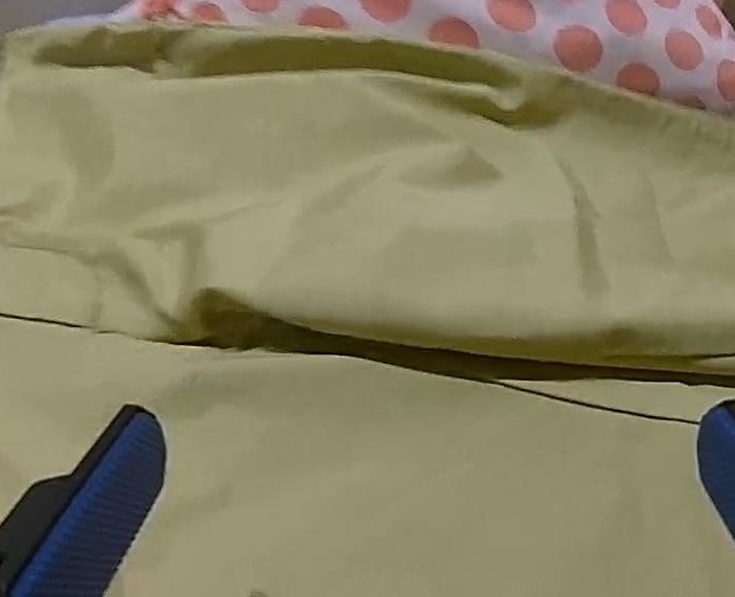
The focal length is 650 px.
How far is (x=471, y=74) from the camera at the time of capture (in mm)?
316

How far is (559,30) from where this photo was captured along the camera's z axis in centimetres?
33.0

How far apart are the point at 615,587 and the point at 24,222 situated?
266 millimetres

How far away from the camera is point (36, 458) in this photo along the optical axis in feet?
0.60

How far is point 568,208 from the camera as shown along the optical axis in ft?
0.87

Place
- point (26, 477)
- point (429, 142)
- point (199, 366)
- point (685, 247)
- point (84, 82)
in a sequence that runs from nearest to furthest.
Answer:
point (26, 477) < point (199, 366) < point (685, 247) < point (429, 142) < point (84, 82)

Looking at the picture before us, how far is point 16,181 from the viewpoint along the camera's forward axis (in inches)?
11.10

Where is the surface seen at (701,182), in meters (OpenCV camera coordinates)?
(0.175, -0.059, 0.301)

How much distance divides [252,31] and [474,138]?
13.3 cm

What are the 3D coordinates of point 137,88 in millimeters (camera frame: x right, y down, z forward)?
(-122, -106, 307)

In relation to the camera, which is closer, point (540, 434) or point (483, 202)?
point (540, 434)

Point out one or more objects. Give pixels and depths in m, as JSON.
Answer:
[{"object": "khaki cotton pants", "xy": [438, 231], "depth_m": 0.238}]

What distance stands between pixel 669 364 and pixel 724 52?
0.26 metres

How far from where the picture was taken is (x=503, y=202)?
26.5cm

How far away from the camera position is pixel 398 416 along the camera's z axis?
20.2 centimetres

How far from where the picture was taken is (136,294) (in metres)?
0.23

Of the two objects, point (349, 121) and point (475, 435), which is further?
point (349, 121)

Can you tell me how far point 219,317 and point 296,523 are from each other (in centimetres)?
7.5
